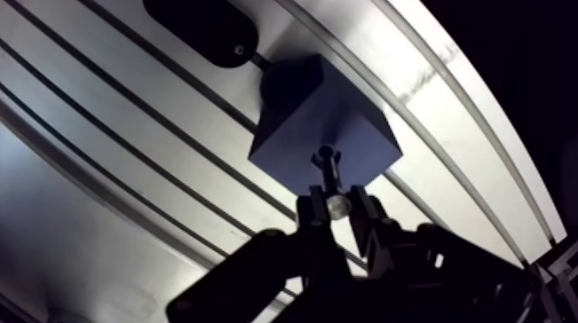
the blue block at x=323, y=129 depth estimate	0.212 m
depth to the spot at x=403, y=187	0.324 m
distance from camera to the spot at x=119, y=202	0.348 m
the spot at x=352, y=248 camera distance	0.364 m
the spot at x=264, y=312 z-depth	0.425 m
which nearer the spot at x=210, y=132 vs the spot at x=154, y=34	The spot at x=154, y=34
depth to the spot at x=108, y=20	0.247 m
